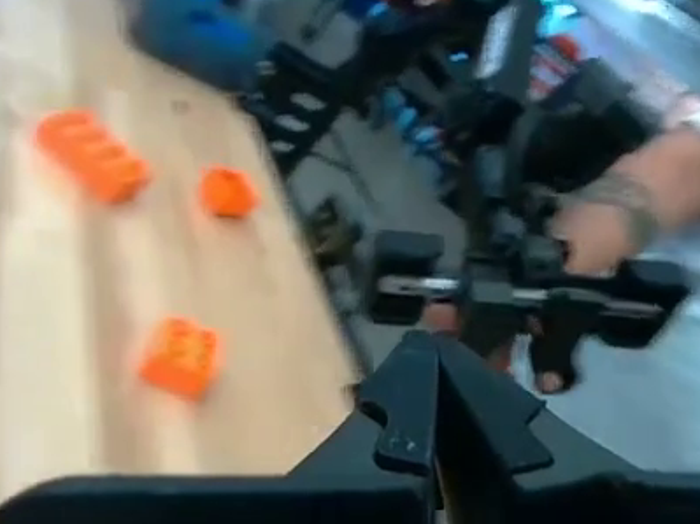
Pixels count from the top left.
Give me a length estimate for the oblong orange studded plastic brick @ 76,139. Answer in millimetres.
Around 70 mm long.
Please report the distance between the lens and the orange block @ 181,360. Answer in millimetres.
The camera is 289 mm from the orange block @ 181,360.
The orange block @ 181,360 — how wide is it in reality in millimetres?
My estimate is 35 mm.
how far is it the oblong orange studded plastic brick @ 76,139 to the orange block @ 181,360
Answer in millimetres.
It's about 175 mm.
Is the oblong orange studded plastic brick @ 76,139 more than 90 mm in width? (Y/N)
N
